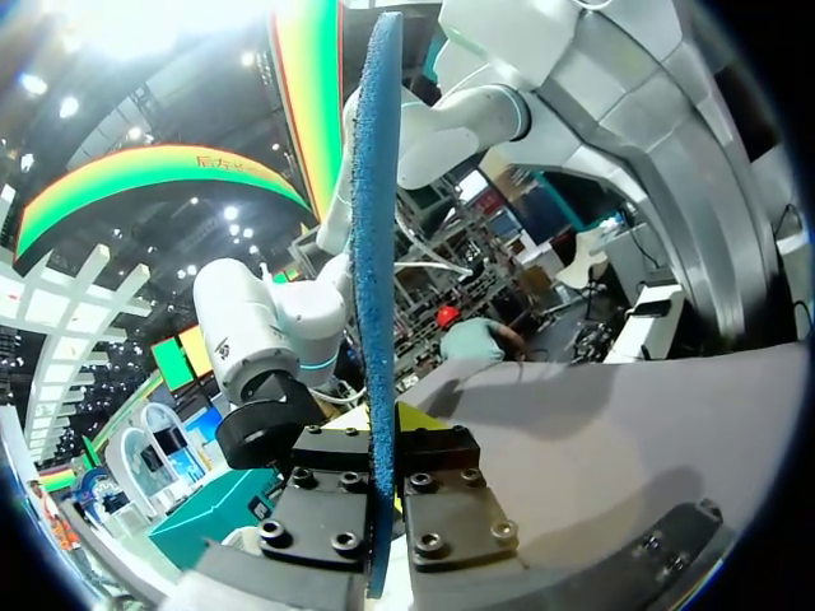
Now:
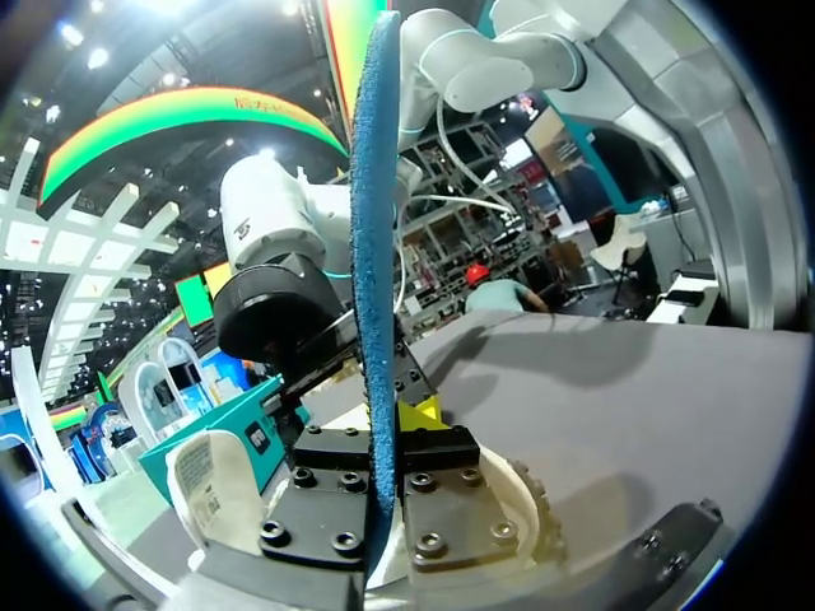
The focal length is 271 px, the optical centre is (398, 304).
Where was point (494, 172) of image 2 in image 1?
[453, 210]
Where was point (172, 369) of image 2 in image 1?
[157, 435]
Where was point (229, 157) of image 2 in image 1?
[195, 217]
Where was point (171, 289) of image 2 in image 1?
[147, 353]
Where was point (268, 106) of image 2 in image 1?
[229, 163]
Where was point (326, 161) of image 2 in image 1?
[288, 215]
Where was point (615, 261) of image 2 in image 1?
[582, 279]
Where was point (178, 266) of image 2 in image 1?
[153, 329]
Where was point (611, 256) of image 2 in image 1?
[577, 275]
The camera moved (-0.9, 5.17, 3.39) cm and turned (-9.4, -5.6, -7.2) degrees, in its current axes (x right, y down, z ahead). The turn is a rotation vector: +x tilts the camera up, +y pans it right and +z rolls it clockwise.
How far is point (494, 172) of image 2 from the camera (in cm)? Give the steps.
Same point in image 1: (453, 210)
Lens distortion: too large to triangulate
Depth ≈ 246.7 cm
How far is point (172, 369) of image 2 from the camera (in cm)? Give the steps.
Same point in image 1: (157, 435)
Lens distortion: too large to triangulate
Depth ≈ 427.7 cm
